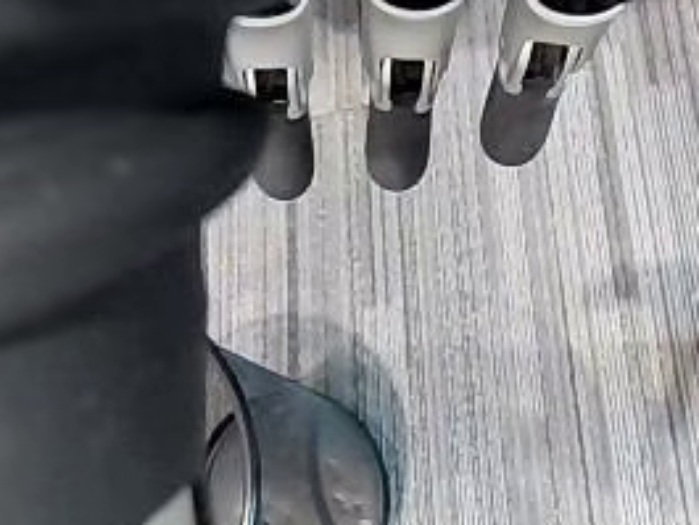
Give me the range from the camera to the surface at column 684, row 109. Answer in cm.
approximately 59.0 cm

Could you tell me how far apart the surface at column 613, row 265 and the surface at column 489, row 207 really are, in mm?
approximately 105 mm

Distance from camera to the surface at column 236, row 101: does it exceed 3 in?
no

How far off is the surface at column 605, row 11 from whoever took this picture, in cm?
approximately 13.1 cm

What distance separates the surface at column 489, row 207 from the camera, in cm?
approximately 63.0 cm

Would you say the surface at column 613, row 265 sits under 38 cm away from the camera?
no

